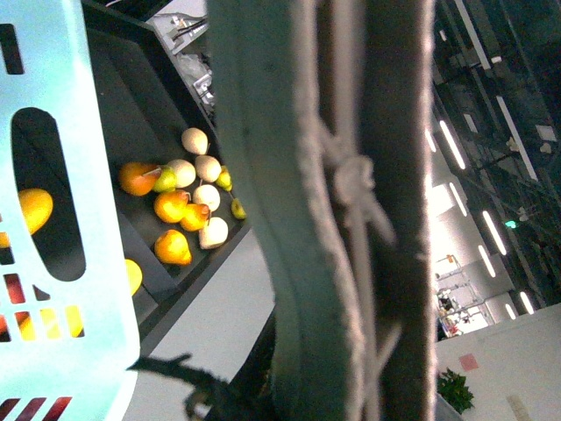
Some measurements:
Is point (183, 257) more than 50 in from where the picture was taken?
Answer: no
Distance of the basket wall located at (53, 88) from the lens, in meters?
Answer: Estimated at 0.178 m.
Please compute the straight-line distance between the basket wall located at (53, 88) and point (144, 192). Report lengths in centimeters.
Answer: Estimated: 56.1 cm.
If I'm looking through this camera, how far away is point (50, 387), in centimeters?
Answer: Its depth is about 22.2 cm.
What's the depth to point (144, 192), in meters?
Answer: Close to 0.715 m.
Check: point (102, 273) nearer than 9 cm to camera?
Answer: no
